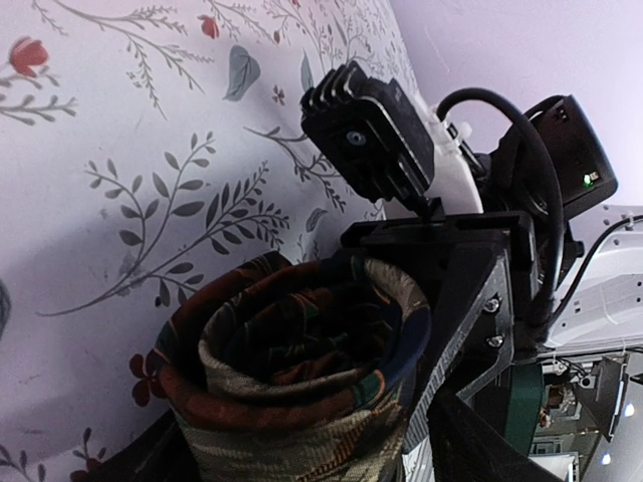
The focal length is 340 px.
[request] Between the spot at [99, 353] and the spot at [500, 355], which is at greater depth?
a: the spot at [500, 355] b: the spot at [99, 353]
[reply] a
[request] Between the spot at [108, 86] and the spot at [581, 176], which is at greater depth?
a: the spot at [581, 176] b: the spot at [108, 86]
[reply] a
[request] How far into the scene is the spot at [99, 373], counting from the camera?
a: 2.8 inches b: 1.0 inches c: 0.6 inches d: 1.7 inches
[reply] a
[request] Please determine how far apart the spot at [108, 86] and the spot at [99, 353] are.
a: 2.9 inches b: 1.9 inches
[reply] a
[request] Give the depth of the spot at [32, 300] relative to the camera.
a: 2.3 inches b: 1.3 inches
[reply] a
